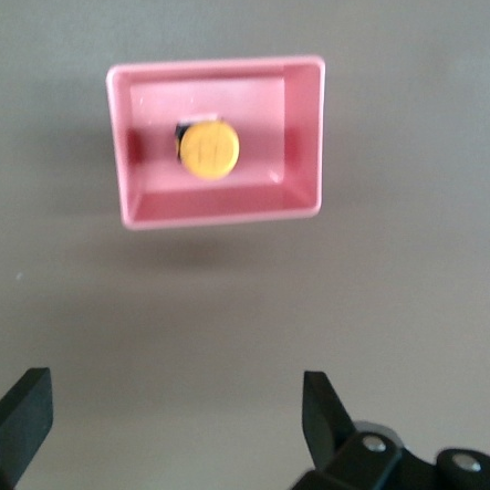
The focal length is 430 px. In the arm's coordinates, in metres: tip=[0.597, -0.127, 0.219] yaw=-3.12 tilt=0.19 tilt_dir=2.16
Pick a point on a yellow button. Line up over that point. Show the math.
Yellow button: at (210, 142)
Where the gripper would land: (168, 225)
Offset right in the image: about 0.028 m
Offset up in the image: about 0.078 m
Image right, in the arm's axes = (cos(yaw), sin(yaw)) = (cos(-3.12), sin(-3.12)) = (-1.000, -0.022)
Image up, in the arm's axes = (-sin(yaw), cos(yaw)) = (0.022, -1.000)
Move = offset right * image right + offset up * image up = 0.028 * (-1.000, -0.022) + 0.078 * (0.022, -1.000) = (-0.026, -0.079) m
Goal = tip + move = (0.597, -0.127) + (-0.026, -0.079) = (0.571, -0.206) m
Distance to move = sqrt((-0.026)^2 + (-0.079)^2) = 0.083 m
Lined up already (within 0.02 m)? 0.083 >= 0.02, so no
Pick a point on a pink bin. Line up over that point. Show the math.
Pink bin: at (269, 97)
Where the gripper would land: (168, 225)
Offset right in the image: about 0.086 m
Offset up in the image: about 0.107 m
Image right, in the arm's axes = (cos(yaw), sin(yaw)) = (cos(-3.12), sin(-3.12)) = (-1.000, -0.022)
Image up, in the arm's axes = (-sin(yaw), cos(yaw)) = (0.022, -1.000)
Move = offset right * image right + offset up * image up = 0.086 * (-1.000, -0.022) + 0.107 * (0.022, -1.000) = (-0.084, -0.109) m
Goal = tip + move = (0.597, -0.127) + (-0.084, -0.109) = (0.513, -0.236) m
Distance to move = sqrt((-0.084)^2 + (-0.109)^2) = 0.138 m
Lined up already (within 0.02 m)? 0.138 >= 0.02, so no
